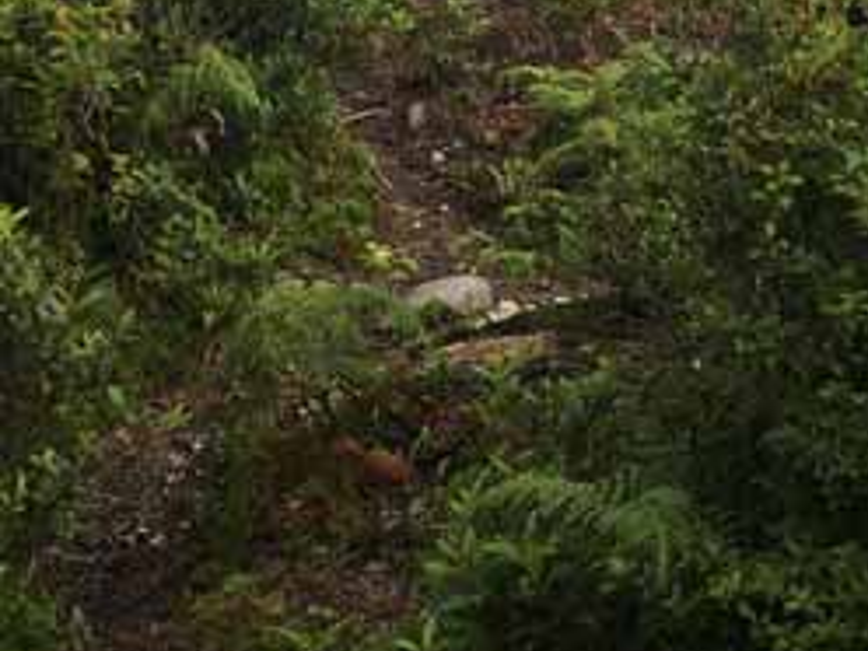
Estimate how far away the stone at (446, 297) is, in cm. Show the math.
Opposite edges: (408, 297), (494, 297)
Physical size ~ 33.7 cm
Size in pixels = 494 - 408 = 86 px
Focal length ~ 1940 px
Distance = focal length * physical size / size in pixels = 1940 * 33.7 / 86 = 760.2 cm
